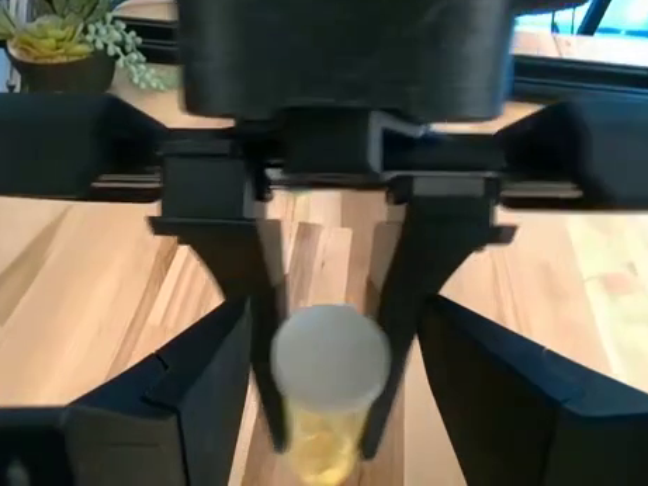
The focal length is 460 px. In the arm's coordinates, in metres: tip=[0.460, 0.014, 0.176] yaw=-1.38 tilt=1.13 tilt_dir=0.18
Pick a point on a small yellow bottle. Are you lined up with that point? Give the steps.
Small yellow bottle: pixel (332, 346)
Going straight down, the gripper lands at: (341, 316)
Error right in the picture ≈ -0.002 m
Error up in the picture ≈ -0.008 m
Picture right, in the arm's axes = (cos(yaw), sin(yaw)) = (cos(-1.38), sin(-1.38)) = (0.190, -0.982)
Picture up, in the arm's axes = (-sin(yaw), cos(yaw)) = (0.982, 0.190)
Move = error right × picture right + error up × picture up = -0.002 × (0.190, -0.982) + (-0.008) × (0.982, 0.190) = (-0.008, 0.000) m
Target = tip + move = (0.460, 0.014) + (-0.008, 0.000) = (0.452, 0.014) m
Distance to move = √((-0.008)² + 0.000²) = 0.008 m
Lined up (within 0.02 m)? 0.008 < 0.02, so yes
